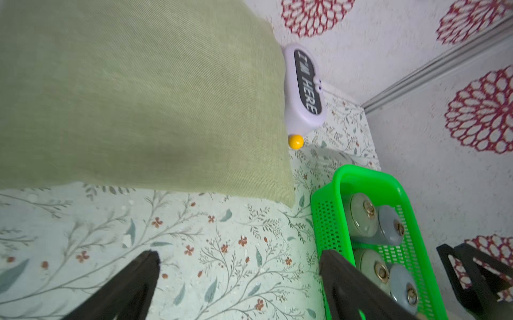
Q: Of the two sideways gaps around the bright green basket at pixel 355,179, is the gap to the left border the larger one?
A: Yes.
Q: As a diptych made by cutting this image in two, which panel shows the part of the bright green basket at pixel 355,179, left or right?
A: Right.
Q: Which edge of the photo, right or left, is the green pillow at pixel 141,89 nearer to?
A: Left.
